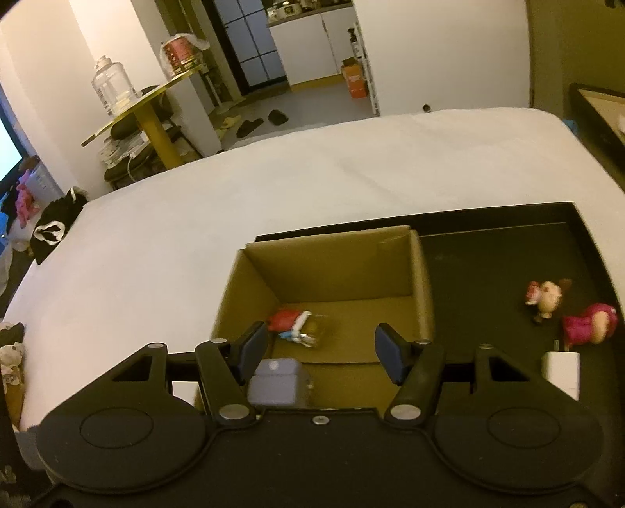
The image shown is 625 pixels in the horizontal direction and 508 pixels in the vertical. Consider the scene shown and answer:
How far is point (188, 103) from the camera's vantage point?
144.3cm

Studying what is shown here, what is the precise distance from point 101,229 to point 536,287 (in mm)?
925

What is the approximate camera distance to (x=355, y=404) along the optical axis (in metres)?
0.219

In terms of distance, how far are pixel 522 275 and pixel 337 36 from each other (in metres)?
2.463

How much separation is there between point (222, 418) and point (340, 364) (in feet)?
0.668

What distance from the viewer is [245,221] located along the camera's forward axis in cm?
44.6

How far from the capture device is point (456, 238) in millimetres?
303

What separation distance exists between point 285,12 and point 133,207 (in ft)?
7.321

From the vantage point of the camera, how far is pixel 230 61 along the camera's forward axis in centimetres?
246.1

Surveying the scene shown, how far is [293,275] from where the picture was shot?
0.265 metres

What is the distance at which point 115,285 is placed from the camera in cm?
44.5

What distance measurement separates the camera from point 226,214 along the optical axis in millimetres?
475

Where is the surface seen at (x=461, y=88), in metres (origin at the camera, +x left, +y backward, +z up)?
(-0.720, -1.177, 0.875)

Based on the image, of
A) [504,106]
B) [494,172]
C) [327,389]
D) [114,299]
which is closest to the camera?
[327,389]

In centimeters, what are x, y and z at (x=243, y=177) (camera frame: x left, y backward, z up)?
(15.3, -54.8, 16.2)

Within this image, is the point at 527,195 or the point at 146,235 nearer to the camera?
the point at 527,195

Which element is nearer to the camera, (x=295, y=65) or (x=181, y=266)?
(x=181, y=266)

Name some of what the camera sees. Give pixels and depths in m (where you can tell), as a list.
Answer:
- tray floor (488,265): 0.271 m
- case (276,380): 0.212 m
- pink figurine (590,322)
- toy (289,317): 0.261 m
- pale figurine (549,299): 0.204 m
- box (332,265): 0.247 m
